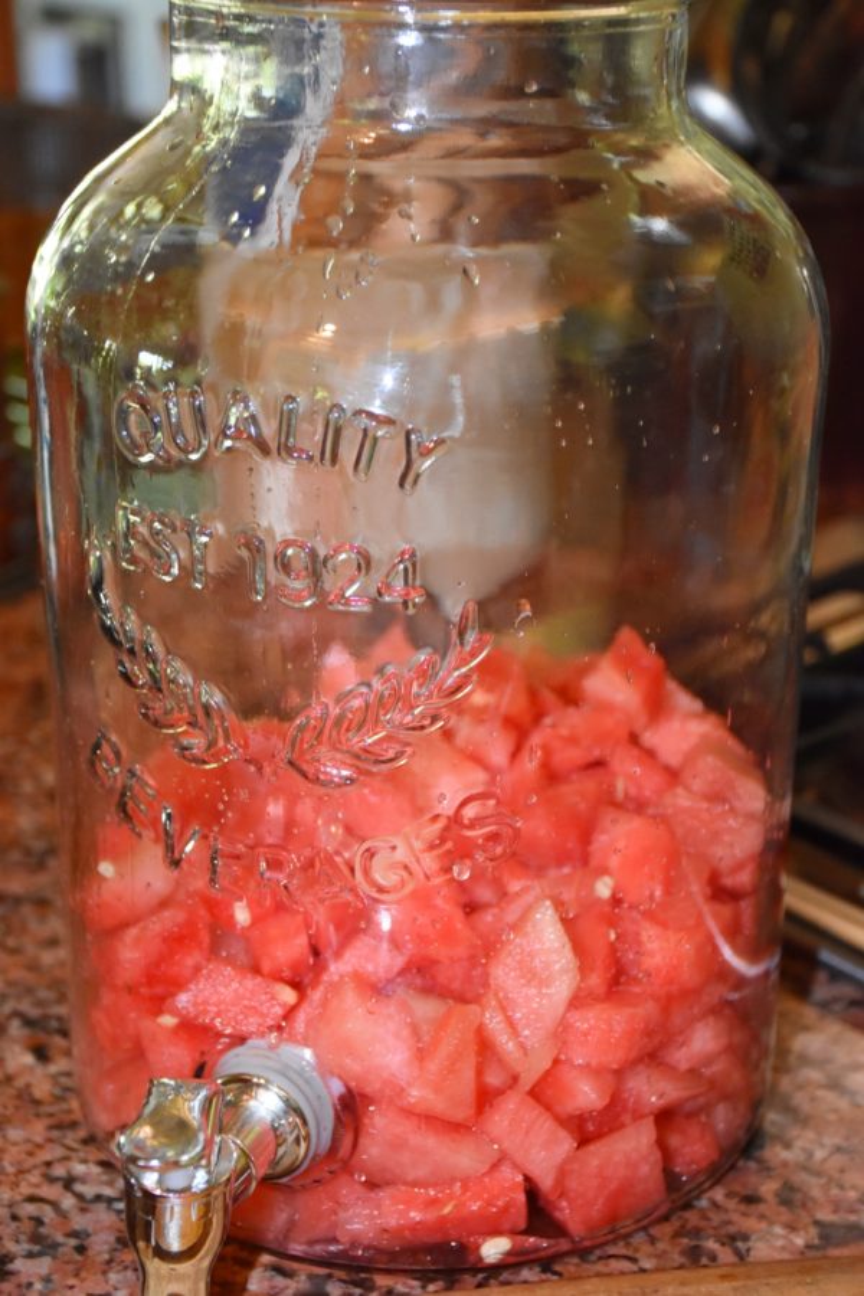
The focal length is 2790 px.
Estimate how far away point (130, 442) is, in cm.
67.6
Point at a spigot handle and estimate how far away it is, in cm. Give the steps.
Pixel: (173, 1134)
Edges: (143, 1181), (208, 1080)
Apparent span = √((208 − 143)² + (1181 − 1080)²) = 120 px
Physical span ≈ 2.7 cm
Depth = focal length × physical span ÷ apparent span = 2790 × 2.7 ÷ 120 = 62.8 cm
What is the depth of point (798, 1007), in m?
0.82
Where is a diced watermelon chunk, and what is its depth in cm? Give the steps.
Pixel: (438, 1211)
Edges: (339, 1229), (524, 1197)
Apparent span = √((524 − 339)² + (1229 − 1197)²) = 188 px
Physical span ≈ 4.6 cm
Depth = focal length × physical span ÷ apparent span = 2790 × 4.6 ÷ 188 = 68.3 cm
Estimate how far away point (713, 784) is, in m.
0.71
